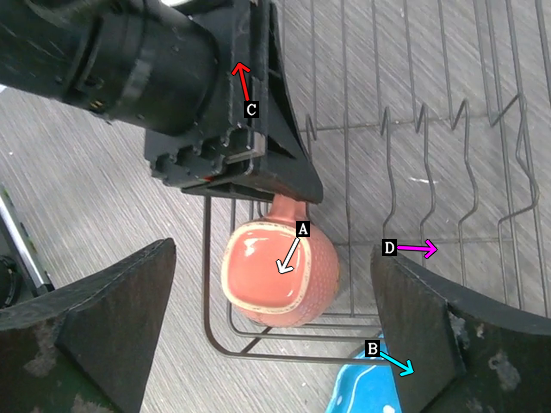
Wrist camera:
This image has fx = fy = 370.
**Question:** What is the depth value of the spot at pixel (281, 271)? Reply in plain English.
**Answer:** Around 20.8 centimetres.

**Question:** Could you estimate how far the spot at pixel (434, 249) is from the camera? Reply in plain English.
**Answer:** Depth: 33.0 centimetres.

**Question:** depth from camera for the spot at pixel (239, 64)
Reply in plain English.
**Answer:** Maybe 16.9 centimetres.

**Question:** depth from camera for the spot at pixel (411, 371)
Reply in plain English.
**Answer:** Approximately 10.5 centimetres.

